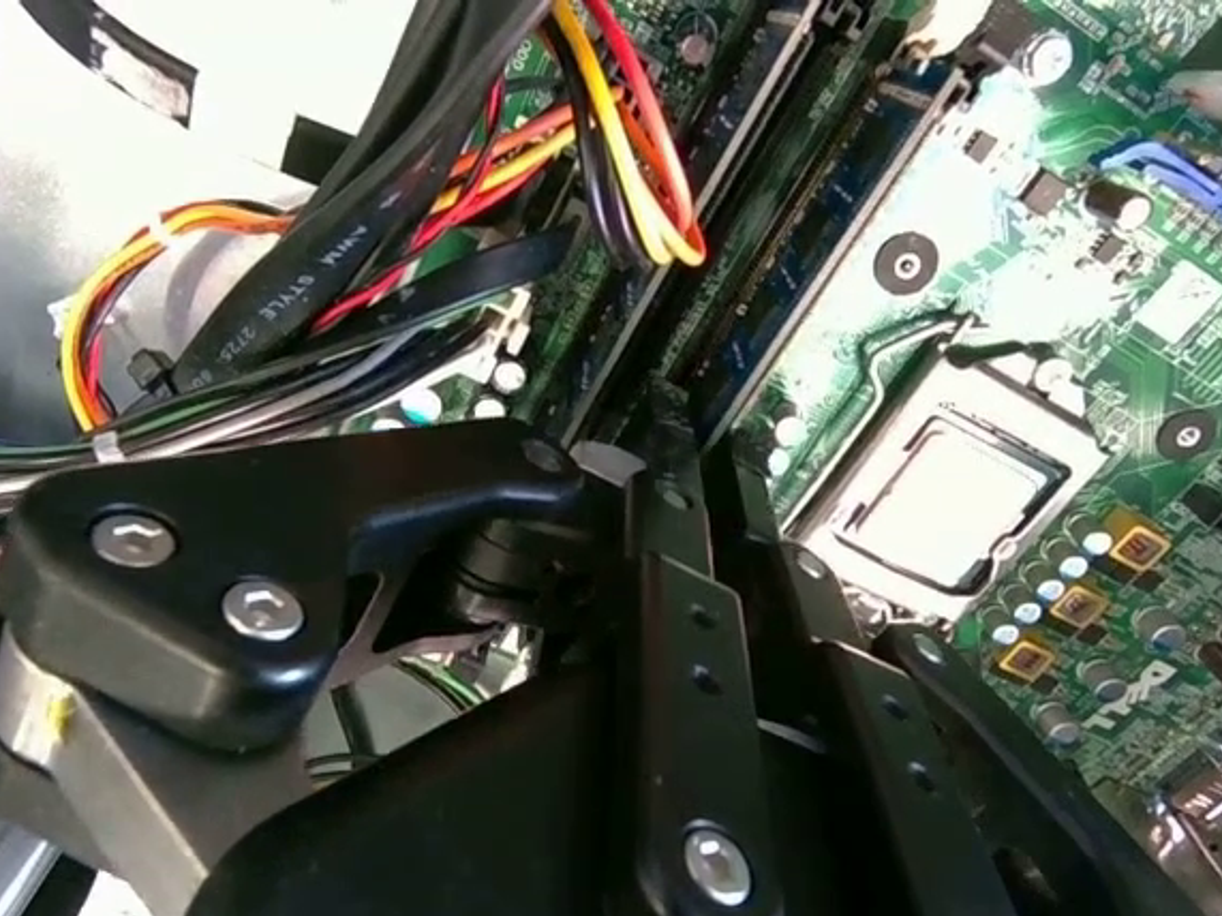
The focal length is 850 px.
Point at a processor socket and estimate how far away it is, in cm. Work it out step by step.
Pixel: (968, 461)
Edge pixels: (860, 587), (1032, 390)
Apparent size = √((1032 − 860)² + (587 − 390)²) = 262 px
True size ≈ 5.4 cm
Depth = focal length × true size / apparent size = 850 × 5.4 / 262 = 17.5 cm
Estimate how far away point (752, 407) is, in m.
0.171
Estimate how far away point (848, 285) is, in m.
0.158
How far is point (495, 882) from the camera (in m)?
0.061
